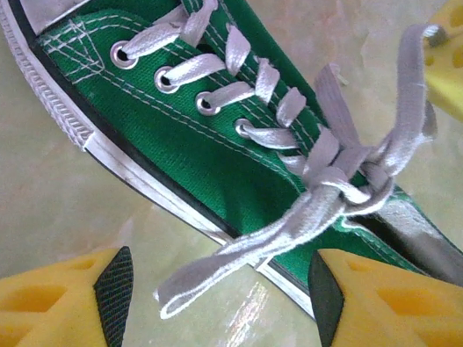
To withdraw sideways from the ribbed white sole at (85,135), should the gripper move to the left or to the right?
right
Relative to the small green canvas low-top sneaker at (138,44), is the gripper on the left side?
nope
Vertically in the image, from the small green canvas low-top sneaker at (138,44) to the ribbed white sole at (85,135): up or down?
down
